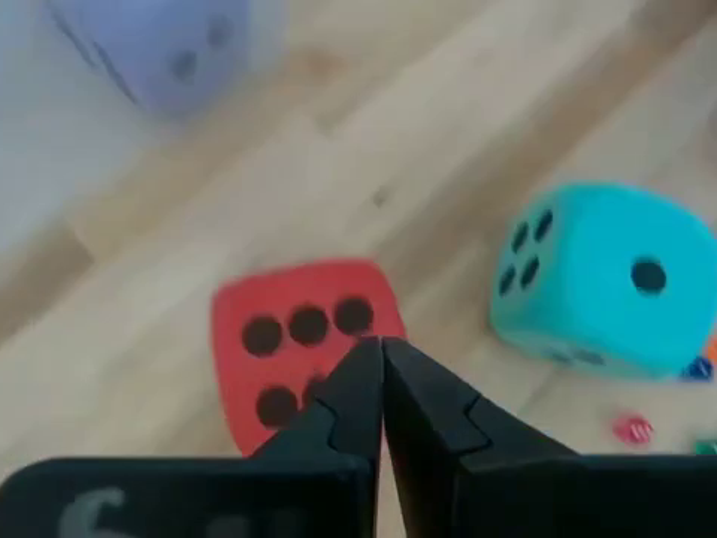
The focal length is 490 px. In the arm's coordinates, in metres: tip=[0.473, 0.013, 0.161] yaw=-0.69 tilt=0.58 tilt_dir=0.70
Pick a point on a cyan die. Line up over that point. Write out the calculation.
Cyan die: pixel (607, 277)
Going straight down, the gripper lands at: (326, 372)
Offset right in the picture ≈ 0.117 m
Offset up in the picture ≈ 0.040 m
Picture right, in the arm's axes = (cos(yaw), sin(yaw)) = (cos(-0.69), sin(-0.69)) = (0.771, -0.637)
Picture up, in the arm's axes = (-sin(yaw), cos(yaw)) = (0.637, 0.771)
Move = offset right × picture right + offset up × picture up = 0.117 × (0.771, -0.637) + 0.040 × (0.637, 0.771) = (0.116, -0.044) m
New position = tip + move = (0.473, 0.013) + (0.116, -0.044) = (0.589, -0.031) m
Length of the move = √(0.116² + (-0.044)²) = 0.124 m
Already lined up (within 0.02 m)? 0.124 ≥ 0.02, so no
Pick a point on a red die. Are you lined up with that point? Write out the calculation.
Red die: pixel (293, 351)
Going straight down, the gripper lands at: (326, 372)
Offset right in the picture ≈ -0.019 m
Offset up in the picture ≈ 0.006 m
Picture right, in the arm's axes = (cos(yaw), sin(yaw)) = (cos(-0.69), sin(-0.69)) = (0.771, -0.637)
Picture up, in the arm's axes = (-sin(yaw), cos(yaw)) = (0.637, 0.771)
Move = offset right × picture right + offset up × picture up = -0.019 × (0.771, -0.637) + 0.006 × (0.637, 0.771) = (-0.011, 0.017) m
New position = tip + move = (0.473, 0.013) + (-0.011, 0.017) = (0.462, 0.030) m
Length of the move = √((-0.011)² + 0.017²) = 0.02025 m
Lined up (within 0.02 m)? 0.02025 ≥ 0.02, so no
